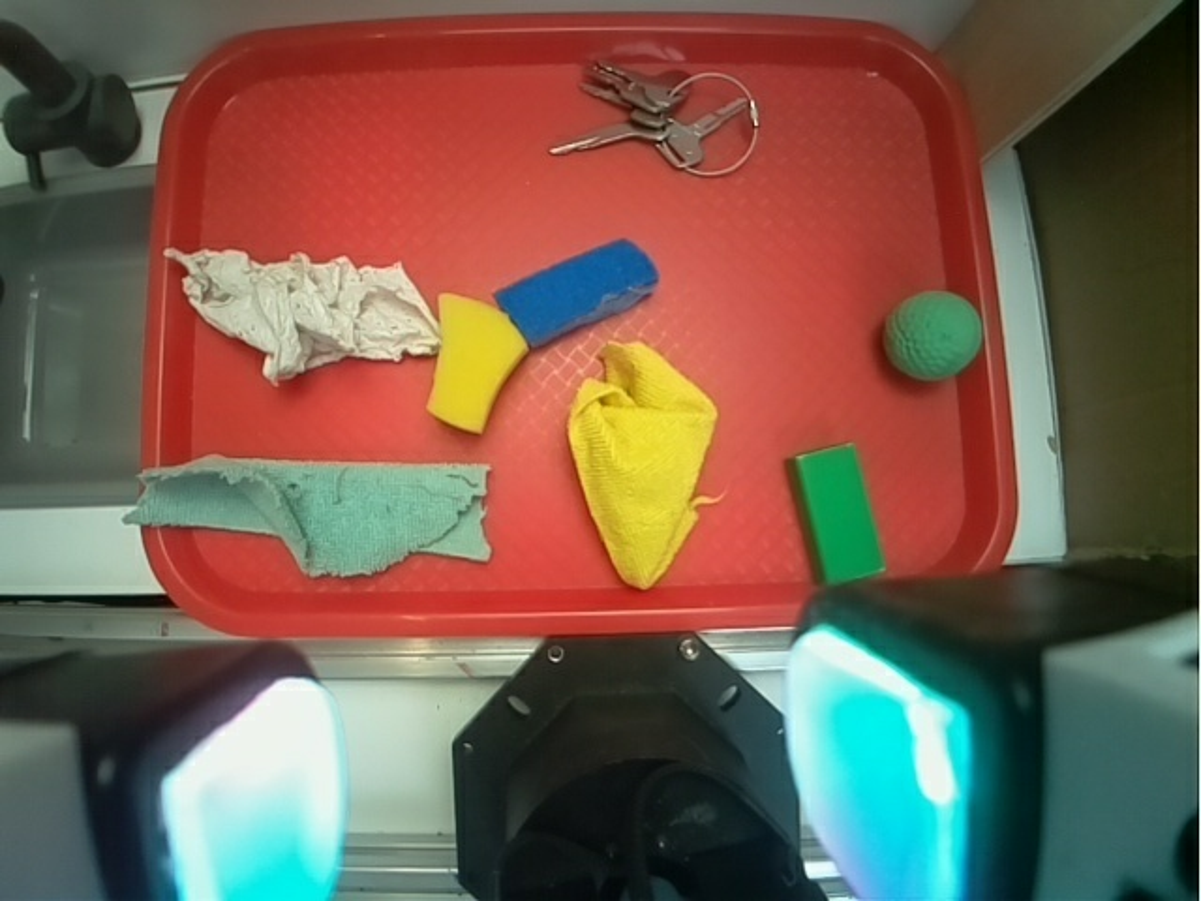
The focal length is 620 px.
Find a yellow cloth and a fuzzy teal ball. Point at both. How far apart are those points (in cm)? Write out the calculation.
Yellow cloth: at (644, 458), depth ~ 25.6 cm
Fuzzy teal ball: at (933, 333), depth ~ 27.1 cm
Offset across the image ~ 14.4 cm
Depth offset = 27.1 - 25.6 = 1.5 cm
Total distance = sqrt(offset across the image**2 + depth offset**2) = sqrt(14.4**2 + 1.5**2) = 14.5 cm
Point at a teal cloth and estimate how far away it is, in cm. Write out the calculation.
Pixel: (321, 513)
Opposite edges: (128, 512), (483, 523)
Apparent size = sqrt((483 - 128)**2 + (523 - 512)**2) = 355 px
Physical size ~ 16.6 cm
Distance from the camera = focal length * physical size / apparent size = 620 * 16.6 / 355 = 29.0 cm
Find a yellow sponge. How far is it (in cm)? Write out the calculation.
Pixel: (473, 361)
Opposite edges: (471, 432), (485, 303)
Apparent size = sqrt((485 - 471)**2 + (432 - 303)**2) = 130 px
Physical size ~ 5.8 cm
Distance from the camera = focal length * physical size / apparent size = 620 * 5.8 / 130 = 27.7 cm
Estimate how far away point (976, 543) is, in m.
0.287
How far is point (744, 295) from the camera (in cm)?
30.3
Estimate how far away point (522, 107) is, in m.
0.307
